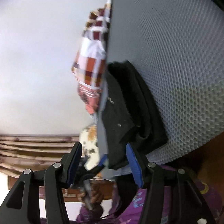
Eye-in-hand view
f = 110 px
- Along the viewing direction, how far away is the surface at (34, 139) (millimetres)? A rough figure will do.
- ~1227 mm
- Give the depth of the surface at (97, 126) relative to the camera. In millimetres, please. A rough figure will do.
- ~914 mm
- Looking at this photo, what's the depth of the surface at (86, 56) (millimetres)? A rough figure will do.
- ~496 mm
